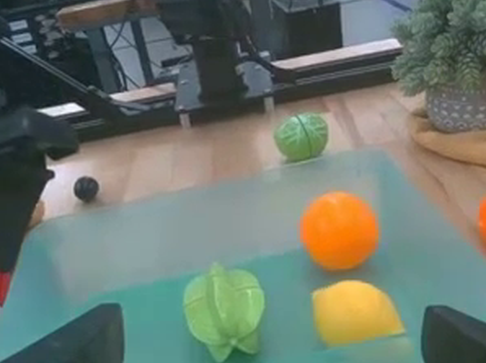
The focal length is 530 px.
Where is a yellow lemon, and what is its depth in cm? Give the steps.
Position in the image: (356, 314)
Edge pixels: (316, 318), (392, 303)
Size in pixels = √((392 − 316)² + (318 − 303)²) = 77 px
True size ≈ 4.5 cm
Depth = focal length × true size / size in pixels = 530 × 4.5 / 77 = 31.0 cm
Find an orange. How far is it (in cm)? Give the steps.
Position in the image: (338, 222)
Edge pixels: (300, 231), (377, 231)
Size in pixels = 377 − 300 = 77 px
True size ≈ 5.1 cm
Depth = focal length × true size / size in pixels = 530 × 5.1 / 77 = 35.1 cm
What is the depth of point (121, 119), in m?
0.672
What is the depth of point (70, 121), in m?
0.691
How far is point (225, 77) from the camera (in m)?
0.650
